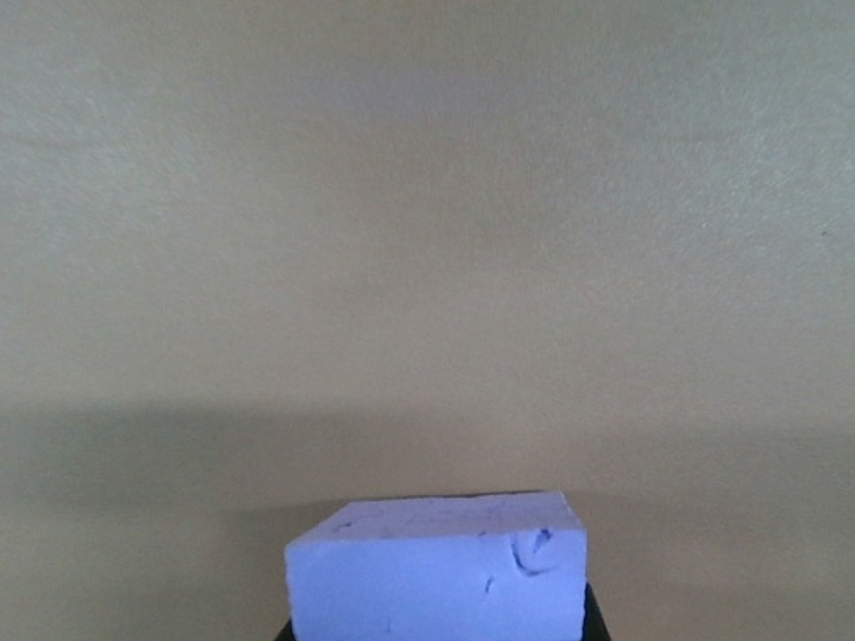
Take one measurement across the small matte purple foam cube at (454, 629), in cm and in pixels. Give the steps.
Real span ≈ 5.8 cm
Edges: (297, 636), (581, 625)
Span in the image = √((581 − 297)² + (636 − 625)²) = 284 px
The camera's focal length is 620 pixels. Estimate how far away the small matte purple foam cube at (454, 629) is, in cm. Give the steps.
Depth = focal length × real span / span in the image = 620 × 5.8 / 284 = 12.7 cm
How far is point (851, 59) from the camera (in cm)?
17.1
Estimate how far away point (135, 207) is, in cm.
17.7
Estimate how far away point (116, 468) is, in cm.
18.8
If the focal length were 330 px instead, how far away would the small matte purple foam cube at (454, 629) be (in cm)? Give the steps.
Depth = focal length × real span / span in the image = 330 × 5.8 / 284 = 6.7 cm
